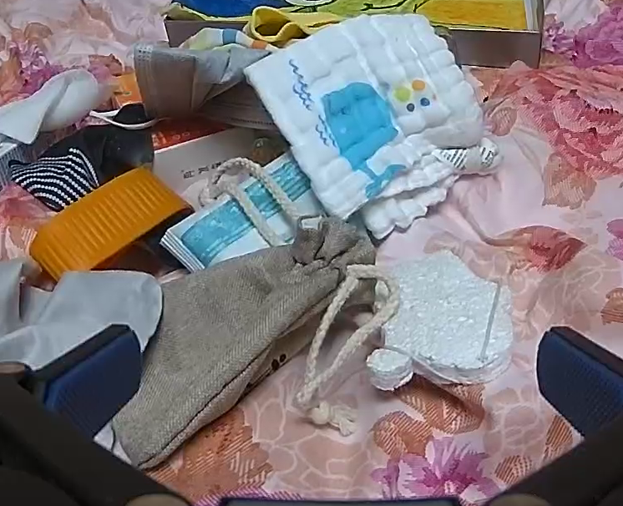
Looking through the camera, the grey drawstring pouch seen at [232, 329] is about 27 centimeters away.
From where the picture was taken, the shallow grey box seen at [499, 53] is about 48 centimeters away.
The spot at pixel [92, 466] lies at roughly 7 centimeters from the camera.
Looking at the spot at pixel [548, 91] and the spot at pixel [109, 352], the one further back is the spot at pixel [548, 91].
